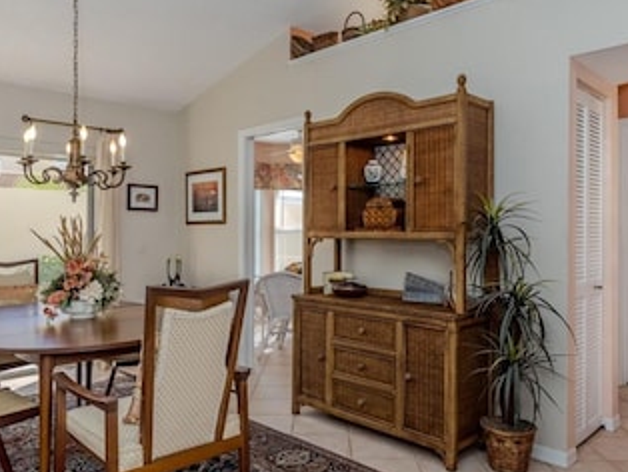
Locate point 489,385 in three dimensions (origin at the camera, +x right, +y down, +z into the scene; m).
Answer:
(0.98, 0.84, 3.05)

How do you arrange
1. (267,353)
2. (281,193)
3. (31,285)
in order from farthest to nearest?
(281,193) > (267,353) > (31,285)

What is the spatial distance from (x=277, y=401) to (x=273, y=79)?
2.58 m

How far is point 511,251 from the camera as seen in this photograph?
3107mm

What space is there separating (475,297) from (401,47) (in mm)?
1725

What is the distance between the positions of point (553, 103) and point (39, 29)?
345cm

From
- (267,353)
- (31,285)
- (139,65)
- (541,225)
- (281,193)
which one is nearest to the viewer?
(541,225)

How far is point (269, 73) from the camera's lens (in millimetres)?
4838

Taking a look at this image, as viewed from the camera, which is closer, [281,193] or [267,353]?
[267,353]

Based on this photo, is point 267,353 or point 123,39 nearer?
point 123,39

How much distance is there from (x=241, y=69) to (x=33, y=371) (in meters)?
3.26

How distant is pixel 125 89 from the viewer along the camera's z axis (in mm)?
5248

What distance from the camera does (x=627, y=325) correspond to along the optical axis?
4428 millimetres

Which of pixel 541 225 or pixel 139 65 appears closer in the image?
pixel 541 225

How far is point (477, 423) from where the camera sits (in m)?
2.98

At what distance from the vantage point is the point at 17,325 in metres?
2.90

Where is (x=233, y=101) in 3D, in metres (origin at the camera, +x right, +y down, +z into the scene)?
(-0.71, -1.18, 5.23)

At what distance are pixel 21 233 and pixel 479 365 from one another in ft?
13.1

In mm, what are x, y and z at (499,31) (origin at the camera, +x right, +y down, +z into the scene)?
(1048, -1137, 3271)

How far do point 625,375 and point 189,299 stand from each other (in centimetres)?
395

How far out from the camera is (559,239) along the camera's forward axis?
2.95m

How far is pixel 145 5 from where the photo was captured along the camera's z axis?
407cm

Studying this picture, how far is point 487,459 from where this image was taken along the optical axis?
2.89 m
